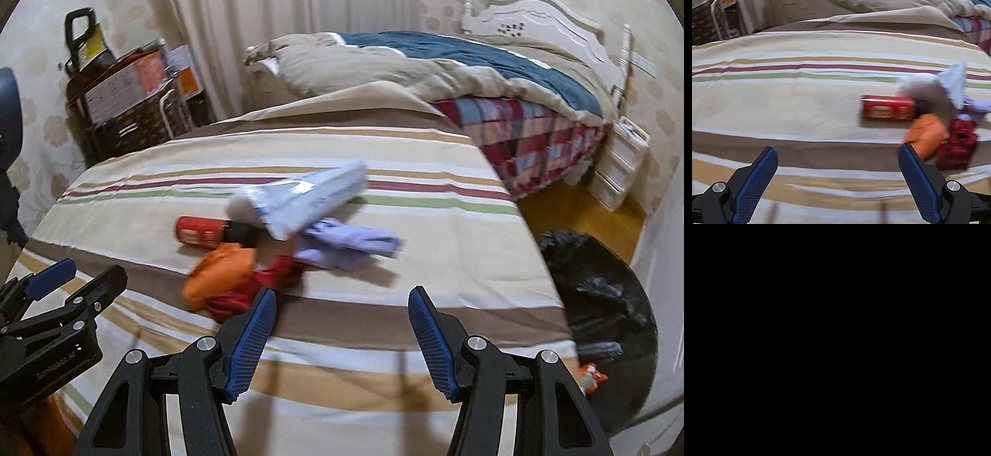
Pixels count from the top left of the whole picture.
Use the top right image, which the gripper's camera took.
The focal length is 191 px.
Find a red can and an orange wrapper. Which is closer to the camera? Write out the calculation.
Red can: pixel (886, 109), depth ≈ 17.7 cm
Orange wrapper: pixel (926, 135), depth ≈ 15.3 cm
Compare the depths: 15.3 < 17.7
Answer: orange wrapper
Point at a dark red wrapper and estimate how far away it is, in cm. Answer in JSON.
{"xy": [959, 147], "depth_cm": 14.0}
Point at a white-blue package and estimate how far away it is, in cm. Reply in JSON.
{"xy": [949, 81], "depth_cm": 17.6}
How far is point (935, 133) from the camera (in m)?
0.15
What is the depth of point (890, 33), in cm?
33.3
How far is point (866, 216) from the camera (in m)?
0.12
